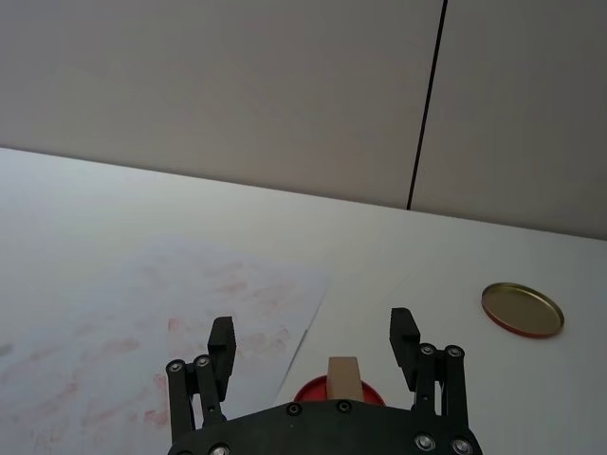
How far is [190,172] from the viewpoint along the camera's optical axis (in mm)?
561

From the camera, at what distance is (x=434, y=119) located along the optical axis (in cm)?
42.6

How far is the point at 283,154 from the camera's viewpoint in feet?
1.651

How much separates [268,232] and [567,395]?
309mm

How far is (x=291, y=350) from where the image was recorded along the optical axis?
0.298 m

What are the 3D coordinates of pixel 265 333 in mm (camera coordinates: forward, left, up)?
(312, 31, -88)

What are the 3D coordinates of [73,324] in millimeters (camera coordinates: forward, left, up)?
(312, 193, -82)

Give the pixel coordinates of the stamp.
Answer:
(343, 375)

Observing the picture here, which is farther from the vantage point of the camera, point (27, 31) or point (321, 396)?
point (27, 31)

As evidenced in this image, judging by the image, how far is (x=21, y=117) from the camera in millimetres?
593

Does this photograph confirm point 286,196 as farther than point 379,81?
Yes

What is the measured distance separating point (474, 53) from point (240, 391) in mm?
389

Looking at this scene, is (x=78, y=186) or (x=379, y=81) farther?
(x=78, y=186)

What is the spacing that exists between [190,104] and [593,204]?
511mm

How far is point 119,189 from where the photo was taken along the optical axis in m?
0.518

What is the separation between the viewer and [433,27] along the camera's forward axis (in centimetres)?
38.0

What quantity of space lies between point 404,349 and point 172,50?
46.7cm

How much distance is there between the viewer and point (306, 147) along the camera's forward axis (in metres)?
0.488
